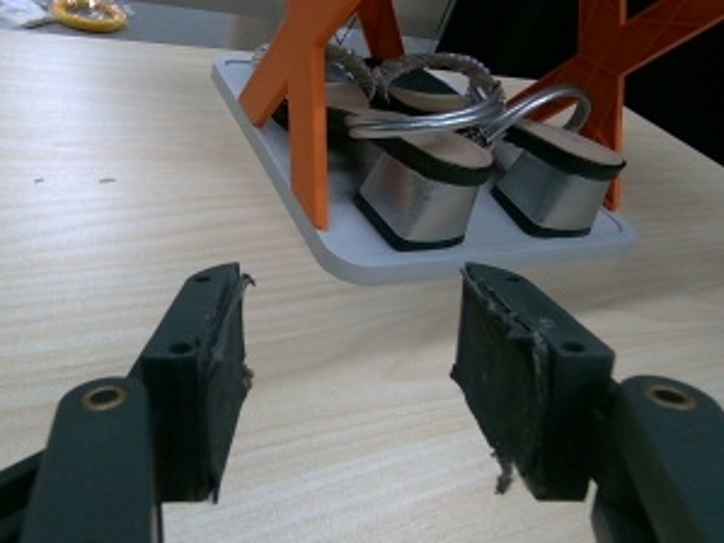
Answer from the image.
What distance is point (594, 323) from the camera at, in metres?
0.305 metres
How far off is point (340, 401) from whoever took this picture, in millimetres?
209 millimetres
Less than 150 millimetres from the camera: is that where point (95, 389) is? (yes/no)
yes
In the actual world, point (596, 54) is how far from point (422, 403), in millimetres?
294 millimetres
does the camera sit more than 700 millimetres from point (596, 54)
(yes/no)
no
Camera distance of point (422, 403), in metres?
0.222 metres
